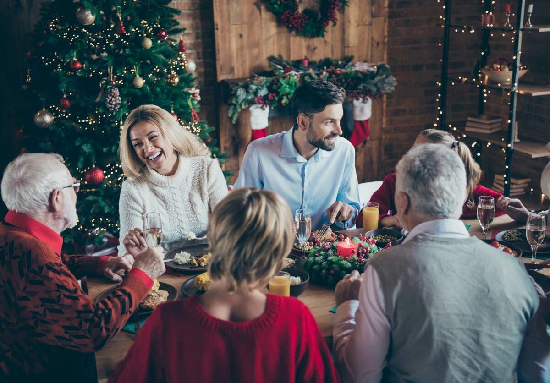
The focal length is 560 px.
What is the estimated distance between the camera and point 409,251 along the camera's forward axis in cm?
144

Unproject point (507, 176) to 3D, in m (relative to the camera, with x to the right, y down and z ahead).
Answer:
(1.84, -0.12, 4.42)

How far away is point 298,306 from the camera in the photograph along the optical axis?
4.39ft

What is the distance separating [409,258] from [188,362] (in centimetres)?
60

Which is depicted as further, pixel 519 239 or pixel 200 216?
pixel 200 216

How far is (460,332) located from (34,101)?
10.6 feet

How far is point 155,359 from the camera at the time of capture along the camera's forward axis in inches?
52.7

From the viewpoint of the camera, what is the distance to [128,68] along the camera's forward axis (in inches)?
143

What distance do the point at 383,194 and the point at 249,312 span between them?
171 centimetres

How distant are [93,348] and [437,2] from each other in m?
4.87

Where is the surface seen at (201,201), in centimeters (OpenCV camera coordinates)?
(-36, 5, 276)

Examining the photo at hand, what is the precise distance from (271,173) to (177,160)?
0.52 m

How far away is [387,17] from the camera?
5.28 meters

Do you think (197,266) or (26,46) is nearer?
(197,266)

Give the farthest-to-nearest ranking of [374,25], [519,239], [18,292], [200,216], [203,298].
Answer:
[374,25], [200,216], [519,239], [18,292], [203,298]

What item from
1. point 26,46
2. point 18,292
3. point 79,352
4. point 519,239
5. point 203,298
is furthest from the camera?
point 26,46

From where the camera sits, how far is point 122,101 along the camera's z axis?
3.61m

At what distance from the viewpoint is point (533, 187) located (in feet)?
16.6

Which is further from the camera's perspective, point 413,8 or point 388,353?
point 413,8

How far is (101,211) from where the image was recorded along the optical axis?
3732 mm

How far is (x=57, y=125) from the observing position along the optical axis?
142 inches

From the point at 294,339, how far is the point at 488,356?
54 cm

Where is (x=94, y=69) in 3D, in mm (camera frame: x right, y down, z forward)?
(-1158, -779, 3570)
